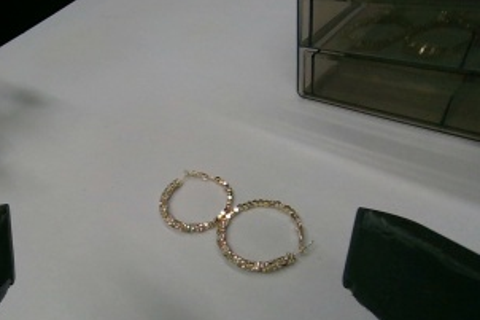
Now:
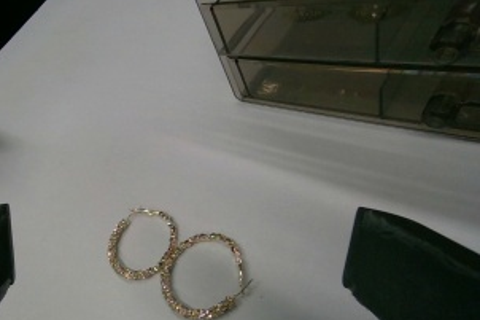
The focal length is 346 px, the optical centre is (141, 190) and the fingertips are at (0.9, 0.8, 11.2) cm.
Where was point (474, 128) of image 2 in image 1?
out of view
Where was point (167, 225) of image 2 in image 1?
[223, 189]
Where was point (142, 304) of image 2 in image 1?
[193, 254]
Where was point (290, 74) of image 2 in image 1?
[361, 74]
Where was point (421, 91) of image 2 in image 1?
out of view
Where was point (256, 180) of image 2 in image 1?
[316, 163]
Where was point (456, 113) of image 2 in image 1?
out of view
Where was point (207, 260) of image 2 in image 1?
[264, 222]
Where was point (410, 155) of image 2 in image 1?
[467, 160]
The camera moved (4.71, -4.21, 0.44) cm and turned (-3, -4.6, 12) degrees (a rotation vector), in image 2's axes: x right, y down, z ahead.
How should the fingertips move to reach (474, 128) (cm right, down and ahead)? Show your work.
Match in image 1: out of view, so can't triangulate
Depth by eye ≈ 13.4 cm
Right of the camera = (x − centre x) × depth ÷ focal length = (474 − 141) × 13.4 ÷ 346 = 12.9 cm
Down from the camera = (y − centre y) × depth ÷ focal length = (128 − 190) × 13.4 ÷ 346 = -2.4 cm
Offset = (right, down, depth) − fingertips = (12.9, -2.4, 13.4) − (0.9, 0.8, 11.2) = (12.0, -3.2, 2.2) cm
Between the fingers? no
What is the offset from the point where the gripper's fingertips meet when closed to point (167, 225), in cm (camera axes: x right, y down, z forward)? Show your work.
Match in image 1: (223, 189)
Lens distortion: small
Corrected for the turn = (223, 189) rotated by (3, 4.6, -12) degrees = (249, 150)
Shift in x = 249 − 167 = 82 px
Pixels from centre = 249 − 141 = 108 px
Depth = (focal length × move right − pixels from centre × move ahead) ÷ shift = (346 × 4.71 − 108 × 0.44) ÷ 82 = (1629.66 − 47.52) ÷ 82 = 1582.14 ÷ 82 = 19.3 cm
Right of the camera = (x − centre x) × depth ÷ focal length = (167 − 141) × 19.3 ÷ 346 = 1.5 cm
Down from the camera = (y − centre y) × depth ÷ focal length = (225 − 190) × 19.3 ÷ 346 = 2.0 cm
Offset = (right, down, depth) − fingertips = (1.5, 2.0, 19.3) − (0.9, 0.8, 11.2) = (0.6, 1.2, 8.1) cm
Between the fingers? no
